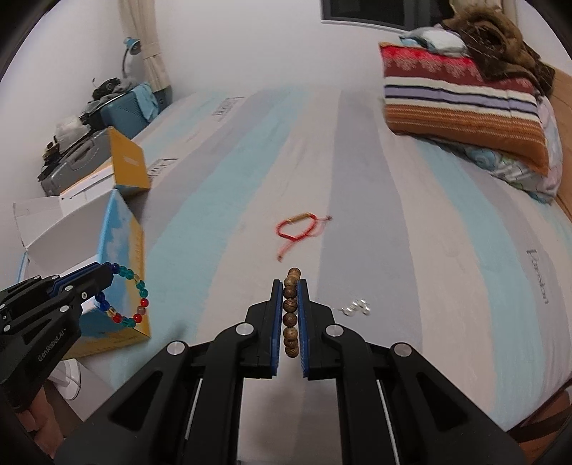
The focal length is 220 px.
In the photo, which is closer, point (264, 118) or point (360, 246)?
point (360, 246)

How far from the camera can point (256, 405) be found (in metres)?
0.194

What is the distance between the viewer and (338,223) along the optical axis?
37.5cm

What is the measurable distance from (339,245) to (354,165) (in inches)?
10.72

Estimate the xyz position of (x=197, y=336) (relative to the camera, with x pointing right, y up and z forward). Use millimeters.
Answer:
(-126, -138, 251)

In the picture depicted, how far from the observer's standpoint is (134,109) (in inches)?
33.90

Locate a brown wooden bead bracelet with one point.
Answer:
(290,315)

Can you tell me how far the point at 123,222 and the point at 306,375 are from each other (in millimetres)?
378

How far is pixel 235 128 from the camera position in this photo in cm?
74.0

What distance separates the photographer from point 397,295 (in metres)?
0.276

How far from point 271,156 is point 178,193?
0.258m

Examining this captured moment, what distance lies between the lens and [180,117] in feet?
2.922

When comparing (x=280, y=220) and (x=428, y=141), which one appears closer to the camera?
(x=280, y=220)

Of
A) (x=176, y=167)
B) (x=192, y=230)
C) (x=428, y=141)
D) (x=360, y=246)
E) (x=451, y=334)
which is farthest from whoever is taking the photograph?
(x=428, y=141)

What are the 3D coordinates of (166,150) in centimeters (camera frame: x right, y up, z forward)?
(-46.5, 30.8, 67.8)

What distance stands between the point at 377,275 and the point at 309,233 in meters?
0.129

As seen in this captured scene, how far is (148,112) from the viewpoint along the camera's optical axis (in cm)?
96.1

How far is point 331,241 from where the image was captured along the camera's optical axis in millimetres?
347
